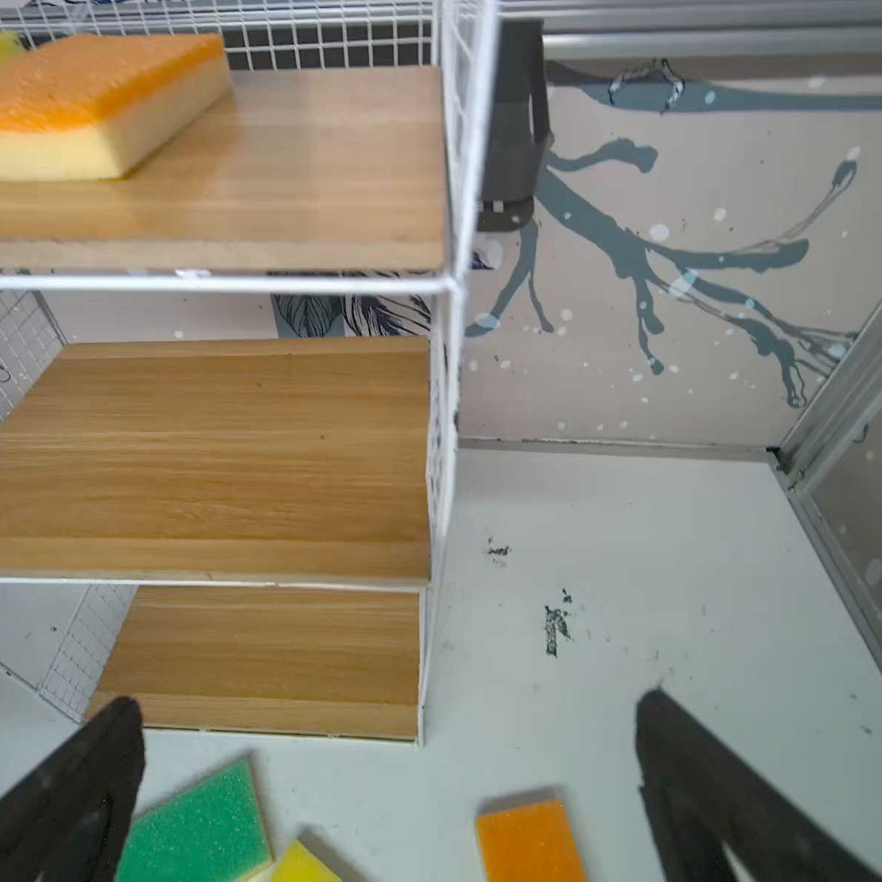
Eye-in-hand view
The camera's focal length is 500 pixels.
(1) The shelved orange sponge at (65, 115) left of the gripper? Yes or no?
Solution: yes
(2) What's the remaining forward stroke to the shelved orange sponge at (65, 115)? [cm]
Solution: 11.2
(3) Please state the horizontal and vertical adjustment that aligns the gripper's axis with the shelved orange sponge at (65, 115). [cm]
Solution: left 9.5, up 10.1
